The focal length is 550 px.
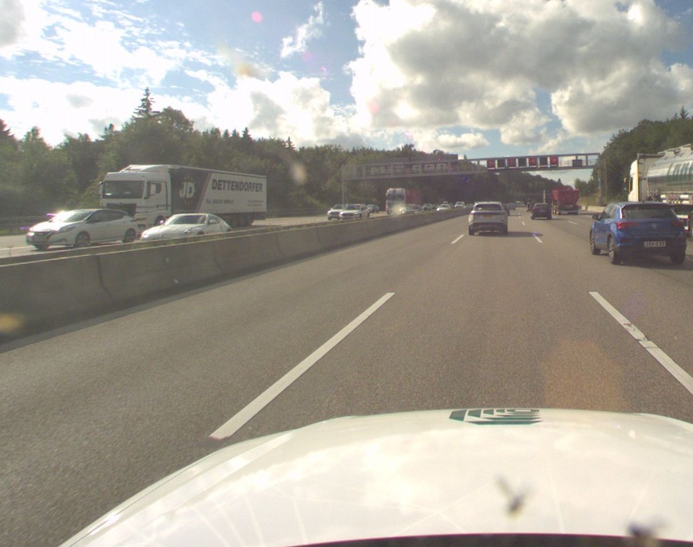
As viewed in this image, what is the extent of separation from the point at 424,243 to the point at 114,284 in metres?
13.5

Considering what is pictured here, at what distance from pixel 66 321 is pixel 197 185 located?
1173 inches

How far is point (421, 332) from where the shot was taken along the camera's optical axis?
676cm

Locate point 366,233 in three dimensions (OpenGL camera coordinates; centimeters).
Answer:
(112, 185, -2620)

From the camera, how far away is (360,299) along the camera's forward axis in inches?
372

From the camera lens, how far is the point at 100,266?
32.9ft

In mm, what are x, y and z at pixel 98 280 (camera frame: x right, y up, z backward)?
(-3678, -39, -10015)

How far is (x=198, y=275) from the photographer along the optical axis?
12.5 meters

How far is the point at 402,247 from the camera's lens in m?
19.8

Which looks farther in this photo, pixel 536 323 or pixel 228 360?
pixel 536 323

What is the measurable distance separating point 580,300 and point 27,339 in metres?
7.27

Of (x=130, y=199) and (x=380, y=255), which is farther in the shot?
(x=130, y=199)

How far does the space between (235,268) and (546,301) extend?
7.91m

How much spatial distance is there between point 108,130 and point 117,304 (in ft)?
246

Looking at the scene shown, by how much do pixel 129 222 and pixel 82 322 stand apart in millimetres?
19554

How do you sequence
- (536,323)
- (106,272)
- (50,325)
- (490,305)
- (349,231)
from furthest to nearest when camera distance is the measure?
(349,231) → (106,272) → (50,325) → (490,305) → (536,323)

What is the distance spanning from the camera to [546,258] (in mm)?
14186

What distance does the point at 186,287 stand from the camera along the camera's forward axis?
11.9 m

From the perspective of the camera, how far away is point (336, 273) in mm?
13074

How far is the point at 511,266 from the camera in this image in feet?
42.5

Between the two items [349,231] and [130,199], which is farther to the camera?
[130,199]

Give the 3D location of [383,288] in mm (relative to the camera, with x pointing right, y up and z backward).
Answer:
(749, -272, -10375)

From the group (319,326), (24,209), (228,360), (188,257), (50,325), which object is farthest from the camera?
(24,209)
